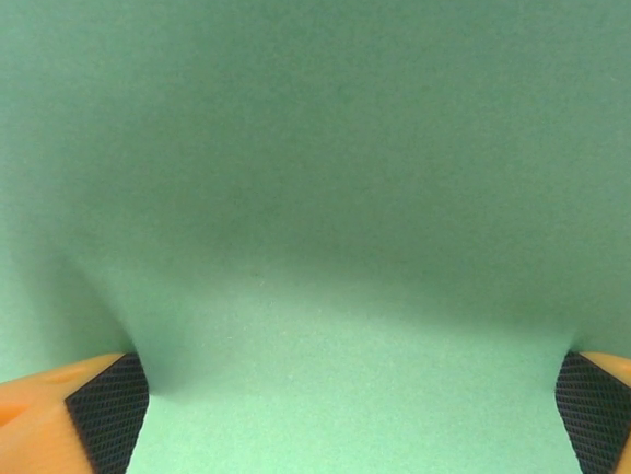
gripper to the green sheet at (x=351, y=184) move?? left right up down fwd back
Left: 0.0 cm, up: 4.5 cm, back: 0.0 cm.
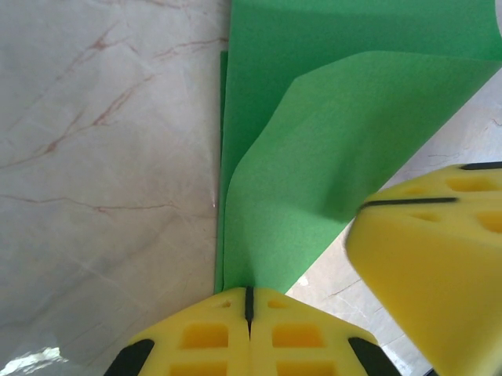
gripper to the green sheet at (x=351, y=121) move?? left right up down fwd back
Right: 2.7 cm, up: 5.3 cm, forward: 1.4 cm.
